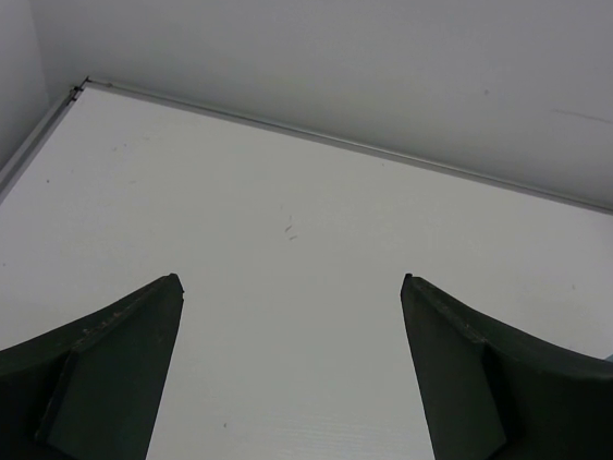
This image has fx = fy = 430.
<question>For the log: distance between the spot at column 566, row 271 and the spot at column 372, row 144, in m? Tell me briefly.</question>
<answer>The spot at column 566, row 271 and the spot at column 372, row 144 are 0.400 m apart.</answer>
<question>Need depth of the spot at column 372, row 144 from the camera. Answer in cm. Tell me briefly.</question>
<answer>The camera is separated from the spot at column 372, row 144 by 82.0 cm.</answer>
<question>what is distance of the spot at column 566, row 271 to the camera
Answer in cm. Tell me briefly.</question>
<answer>The camera is separated from the spot at column 566, row 271 by 68.6 cm.</answer>
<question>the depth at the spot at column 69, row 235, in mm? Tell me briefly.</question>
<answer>The spot at column 69, row 235 lies at roughly 500 mm from the camera.</answer>
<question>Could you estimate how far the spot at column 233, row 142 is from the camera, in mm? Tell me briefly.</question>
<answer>The spot at column 233, row 142 lies at roughly 689 mm from the camera.</answer>
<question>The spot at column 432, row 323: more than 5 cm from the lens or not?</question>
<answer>yes</answer>
